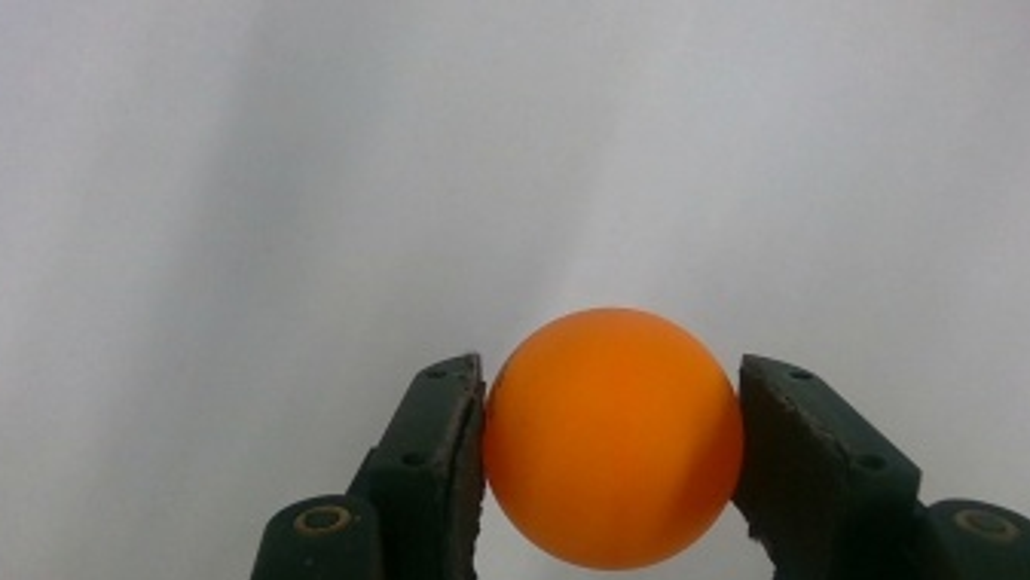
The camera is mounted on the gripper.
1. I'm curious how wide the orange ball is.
0.034 metres
